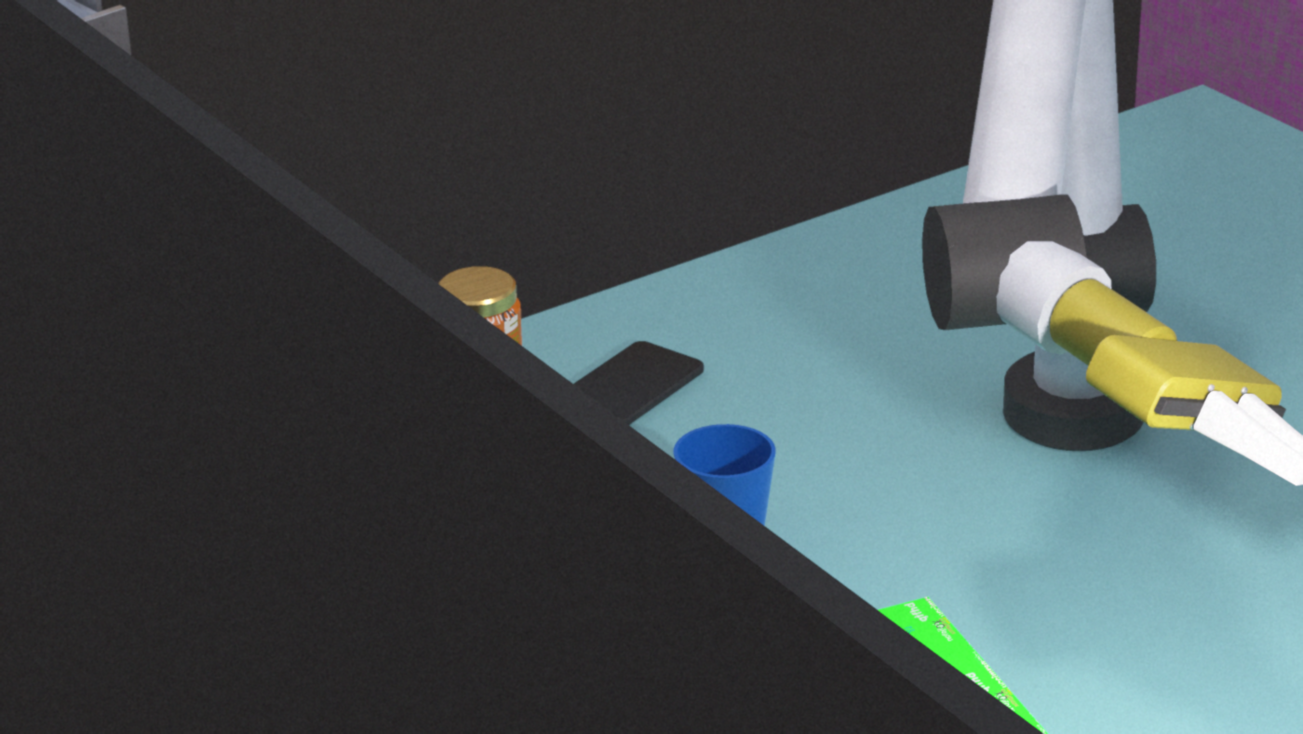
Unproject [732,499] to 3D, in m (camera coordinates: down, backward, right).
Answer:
(0.093, -2.088, 0.057)

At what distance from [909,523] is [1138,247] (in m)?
0.267

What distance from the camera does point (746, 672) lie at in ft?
4.123

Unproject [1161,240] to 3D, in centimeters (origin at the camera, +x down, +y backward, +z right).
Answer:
(-10.8, -255.0, 43.8)

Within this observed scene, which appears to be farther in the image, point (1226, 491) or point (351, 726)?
point (1226, 491)

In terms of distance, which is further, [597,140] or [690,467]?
[597,140]

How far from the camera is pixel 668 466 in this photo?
1290 millimetres

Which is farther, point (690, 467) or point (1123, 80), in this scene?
point (1123, 80)

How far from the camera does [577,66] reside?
4811 mm

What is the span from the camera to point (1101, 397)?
2.256 meters

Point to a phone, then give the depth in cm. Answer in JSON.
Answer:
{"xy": [639, 379], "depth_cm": 234.8}

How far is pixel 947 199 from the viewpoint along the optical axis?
8.617 ft

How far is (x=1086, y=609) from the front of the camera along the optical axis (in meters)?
2.074

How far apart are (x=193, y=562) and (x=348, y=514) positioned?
257 millimetres

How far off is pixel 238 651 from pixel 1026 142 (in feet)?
2.040

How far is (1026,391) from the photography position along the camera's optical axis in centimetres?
226.6

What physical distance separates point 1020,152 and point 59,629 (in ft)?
2.428

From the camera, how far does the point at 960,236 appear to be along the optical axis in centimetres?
191.4
